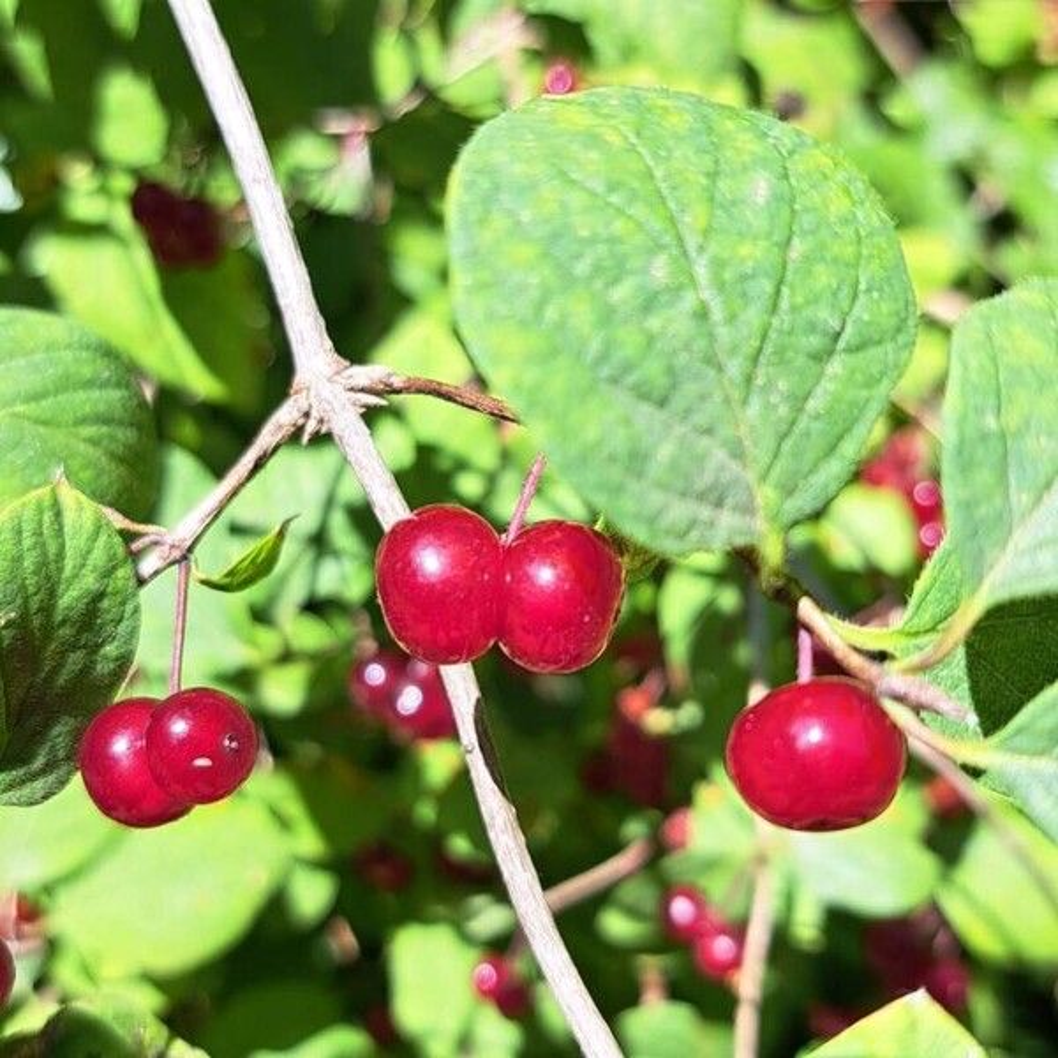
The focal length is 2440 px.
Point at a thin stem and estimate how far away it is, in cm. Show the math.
Pixel: (224, 489)
Edge pixels: (140, 582), (305, 397)
Apparent size = √((305 − 140)² + (582 − 397)²) = 248 px
Physical size ≈ 1.7 cm
Distance = focal length × physical size / apparent size = 2440 × 1.7 / 248 = 16.7 cm
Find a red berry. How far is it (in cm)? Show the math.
Pixel: (817, 755)
Edge pixels: (727, 755), (905, 757)
Apparent size = √((905 − 727)² + (757 − 755)²) = 178 px
Physical size ≈ 1.1 cm
Distance = focal length × physical size / apparent size = 2440 × 1.1 / 178 = 15.1 cm
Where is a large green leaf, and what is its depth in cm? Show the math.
Pixel: (679, 307)
Edge pixels: (496, 120), (845, 476)
Apparent size = √((845 − 496)² + (476 − 120)²) = 499 px
Physical size ≈ 3.0 cm
Distance = focal length × physical size / apparent size = 2440 × 3.0 / 499 = 14.7 cm
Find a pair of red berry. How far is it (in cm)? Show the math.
Pixel: (498, 589)
Edge pixels: (376, 575), (619, 605)
Apparent size = √((619 − 376)² + (605 − 575)²) = 245 px
Physical size ≈ 1.6 cm
Distance = focal length × physical size / apparent size = 2440 × 1.6 / 245 = 15.9 cm
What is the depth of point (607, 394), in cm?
14.4
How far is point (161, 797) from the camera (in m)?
0.173
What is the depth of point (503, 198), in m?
0.146
